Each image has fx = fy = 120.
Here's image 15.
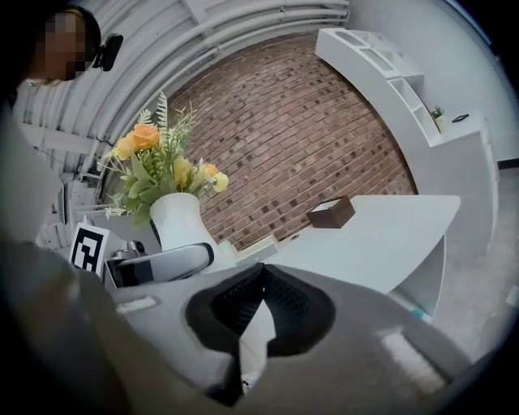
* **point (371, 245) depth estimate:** 10.6 inches
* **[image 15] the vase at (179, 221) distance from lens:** 5.5 inches
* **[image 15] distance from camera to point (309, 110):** 28.5 inches
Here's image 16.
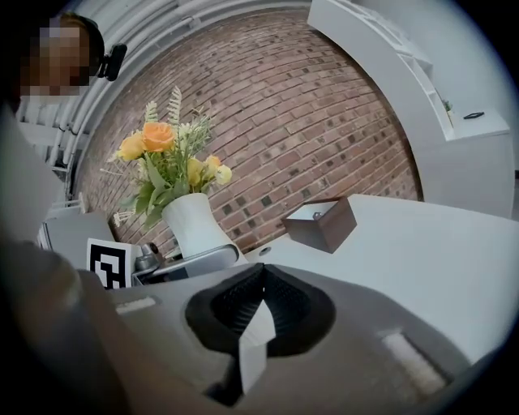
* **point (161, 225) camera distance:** 24.1 inches
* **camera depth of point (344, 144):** 20.0 inches
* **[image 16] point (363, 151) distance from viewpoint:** 19.9 inches
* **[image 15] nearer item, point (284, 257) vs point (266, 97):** point (284, 257)
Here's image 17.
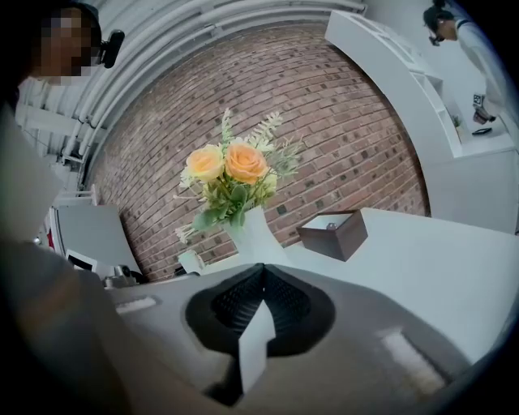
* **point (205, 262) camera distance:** 25.8 inches
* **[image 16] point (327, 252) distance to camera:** 11.3 inches
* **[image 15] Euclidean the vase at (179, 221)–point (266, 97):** 41.9 inches
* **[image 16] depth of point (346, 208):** 11.5 inches
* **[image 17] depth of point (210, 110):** 23.3 inches
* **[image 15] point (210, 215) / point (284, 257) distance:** 24.0 inches
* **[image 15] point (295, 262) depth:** 17.9 inches
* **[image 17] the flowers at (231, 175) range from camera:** 4.5 inches
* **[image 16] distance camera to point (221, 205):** 22.8 inches
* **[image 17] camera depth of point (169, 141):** 24.9 inches
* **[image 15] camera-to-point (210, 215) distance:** 34.4 inches
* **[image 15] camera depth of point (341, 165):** 28.3 inches
